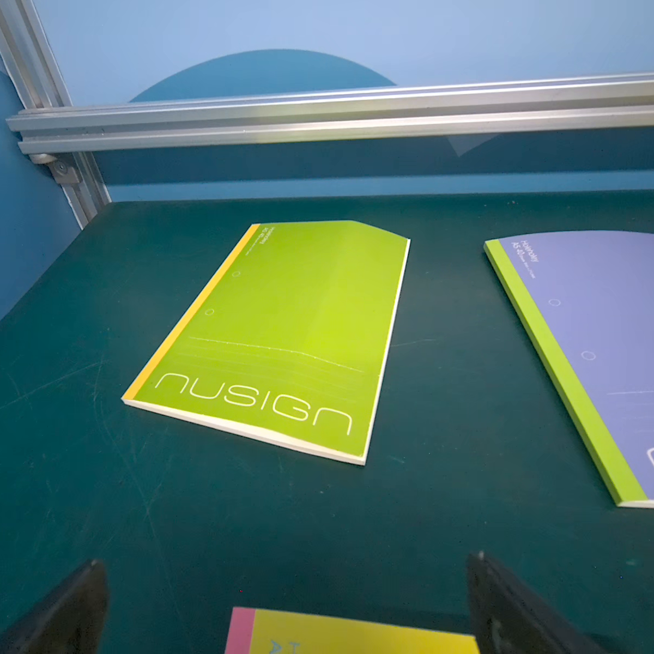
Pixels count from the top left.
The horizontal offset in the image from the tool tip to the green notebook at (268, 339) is 14mm left.
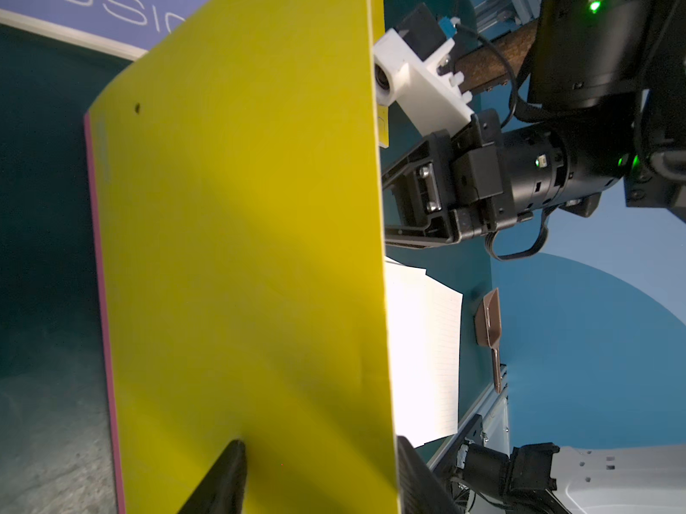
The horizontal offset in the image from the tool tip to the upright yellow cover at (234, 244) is 26mm left.
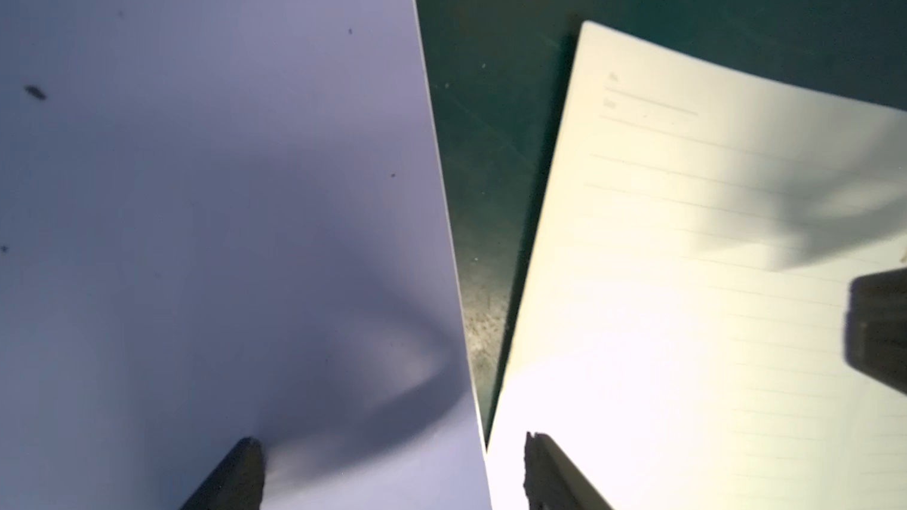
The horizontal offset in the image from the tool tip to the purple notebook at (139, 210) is 60mm left.
